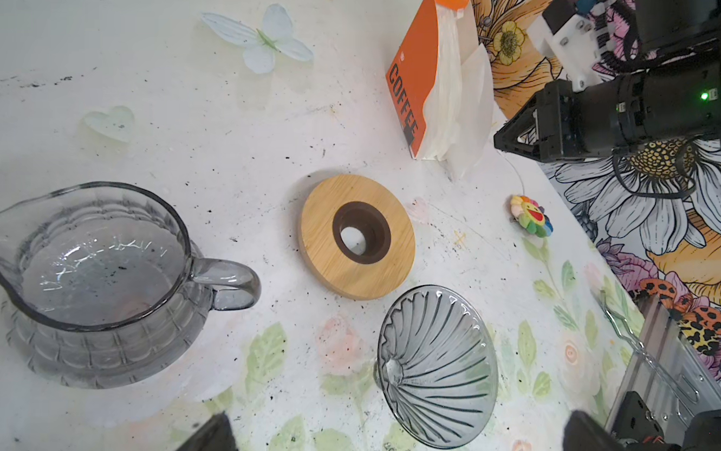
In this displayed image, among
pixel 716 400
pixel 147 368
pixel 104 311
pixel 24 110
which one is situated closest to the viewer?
pixel 147 368

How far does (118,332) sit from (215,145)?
194 mm

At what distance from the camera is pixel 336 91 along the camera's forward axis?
452 mm

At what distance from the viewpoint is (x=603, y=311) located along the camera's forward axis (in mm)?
509

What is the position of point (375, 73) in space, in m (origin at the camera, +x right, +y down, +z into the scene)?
(0.022, -0.192, 0.497)

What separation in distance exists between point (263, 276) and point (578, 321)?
424 mm

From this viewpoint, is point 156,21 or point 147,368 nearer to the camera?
point 147,368

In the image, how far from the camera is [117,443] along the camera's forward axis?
25.1 cm

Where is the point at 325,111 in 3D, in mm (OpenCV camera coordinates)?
(-39, -124, 433)

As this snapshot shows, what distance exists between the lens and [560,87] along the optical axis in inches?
12.12

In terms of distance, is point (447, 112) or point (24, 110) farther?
point (447, 112)

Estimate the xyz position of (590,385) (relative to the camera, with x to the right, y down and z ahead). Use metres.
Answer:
(0.299, 0.194, 0.440)

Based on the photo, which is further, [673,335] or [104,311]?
[673,335]

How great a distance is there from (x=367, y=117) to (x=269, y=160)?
143 millimetres

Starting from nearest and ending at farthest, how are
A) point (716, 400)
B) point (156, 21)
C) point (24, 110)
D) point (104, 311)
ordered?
point (104, 311)
point (24, 110)
point (156, 21)
point (716, 400)

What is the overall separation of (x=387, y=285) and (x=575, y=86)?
10.38 inches

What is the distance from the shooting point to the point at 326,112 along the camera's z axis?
43.3 cm

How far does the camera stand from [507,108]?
66.7 centimetres

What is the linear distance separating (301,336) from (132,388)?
0.386ft

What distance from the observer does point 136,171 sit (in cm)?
32.3

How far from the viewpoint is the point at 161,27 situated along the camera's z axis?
387 mm

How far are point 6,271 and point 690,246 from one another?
0.768m

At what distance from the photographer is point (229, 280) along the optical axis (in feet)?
0.768
